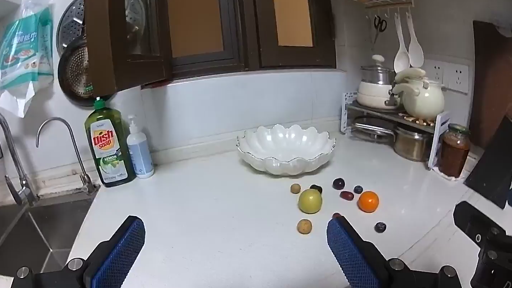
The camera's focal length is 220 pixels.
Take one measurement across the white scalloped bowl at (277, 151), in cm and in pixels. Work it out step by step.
True span ≈ 26.7 cm
Edge pixels: (237, 148), (332, 150)
Span in the image = √((332 - 237)² + (150 - 148)²) = 95 px
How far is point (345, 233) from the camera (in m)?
0.089
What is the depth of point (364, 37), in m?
0.723
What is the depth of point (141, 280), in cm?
28.3
